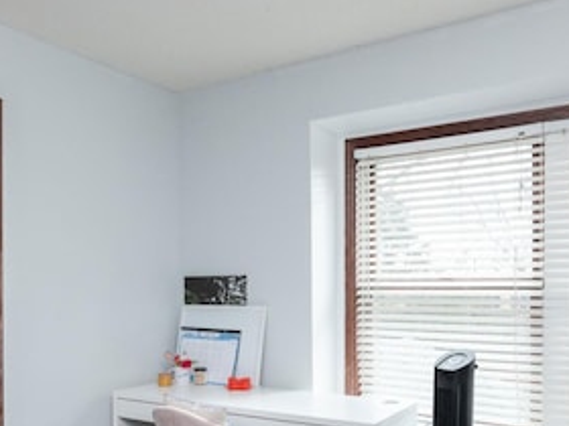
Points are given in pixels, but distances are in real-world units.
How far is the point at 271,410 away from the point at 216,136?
176 cm

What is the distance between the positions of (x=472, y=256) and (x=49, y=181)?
7.16 feet

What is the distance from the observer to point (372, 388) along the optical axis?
333 centimetres

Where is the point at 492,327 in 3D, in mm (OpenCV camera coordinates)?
(1061, 595, 3017)

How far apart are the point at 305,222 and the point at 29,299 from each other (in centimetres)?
148

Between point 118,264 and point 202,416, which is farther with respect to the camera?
point 118,264

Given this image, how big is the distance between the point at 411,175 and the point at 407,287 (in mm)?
616

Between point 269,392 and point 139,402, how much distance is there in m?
0.70

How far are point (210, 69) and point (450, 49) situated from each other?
51.5 inches

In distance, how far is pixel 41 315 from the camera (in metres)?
2.88

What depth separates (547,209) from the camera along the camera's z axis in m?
2.94

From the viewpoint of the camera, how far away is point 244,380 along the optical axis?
3.18 meters

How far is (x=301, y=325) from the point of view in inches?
129

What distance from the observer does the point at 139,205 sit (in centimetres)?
351

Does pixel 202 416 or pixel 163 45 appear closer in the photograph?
pixel 202 416

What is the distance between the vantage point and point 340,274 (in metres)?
3.48

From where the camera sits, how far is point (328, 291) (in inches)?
134

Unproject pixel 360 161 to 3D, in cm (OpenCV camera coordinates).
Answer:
(44, -28, 356)

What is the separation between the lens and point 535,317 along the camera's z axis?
9.54 ft

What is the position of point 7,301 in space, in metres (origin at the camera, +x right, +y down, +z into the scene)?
(-1.29, 0.42, 2.72)
